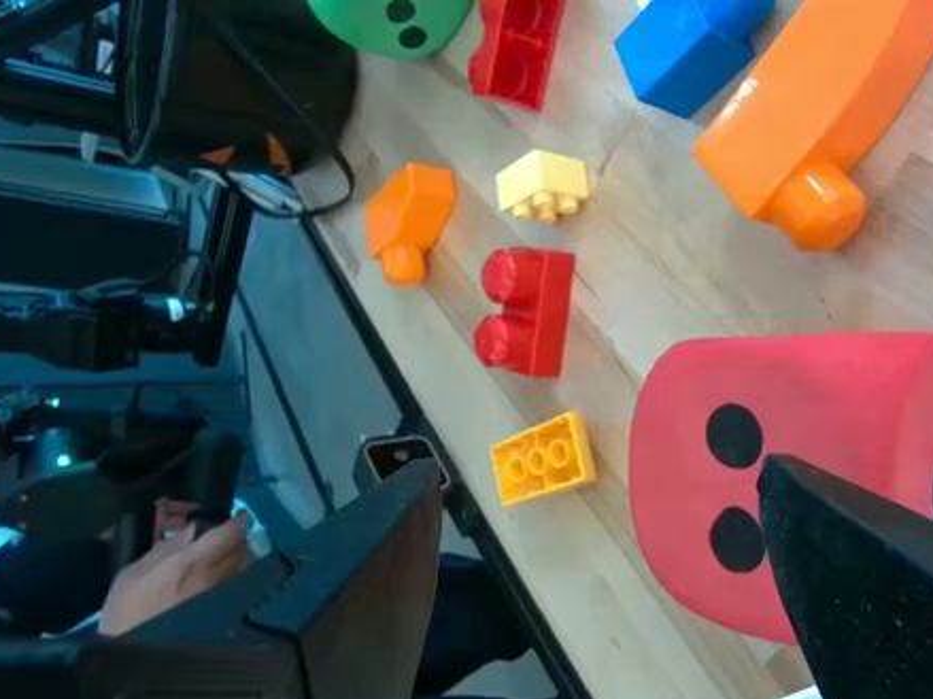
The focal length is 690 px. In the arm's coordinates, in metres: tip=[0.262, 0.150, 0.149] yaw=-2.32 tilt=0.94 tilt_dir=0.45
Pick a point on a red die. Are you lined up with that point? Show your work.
Red die: at (842, 413)
Spot straight below the gripper: (887, 445)
Error right in the picture ~ -0.007 m
Error up in the picture ~ 0.008 m
Picture right, in the arm's axes = (cos(yaw), sin(yaw)) = (cos(-2.32), sin(-2.32)) = (-0.681, -0.732)
Picture up, in the arm's axes = (-sin(yaw), cos(yaw)) = (0.732, -0.681)
Move = error right * picture right + error up * picture up = -0.007 * (-0.681, -0.732) + 0.008 * (0.732, -0.681) = (0.011, 0.000) m
Target = tip + move = (0.262, 0.150) + (0.011, 0.000) = (0.273, 0.150) m
Distance to move = sqrt(0.011**2 + 0.000**2) = 0.011 m
Lined up (within 0.02 m)? 0.011 < 0.02, so yes
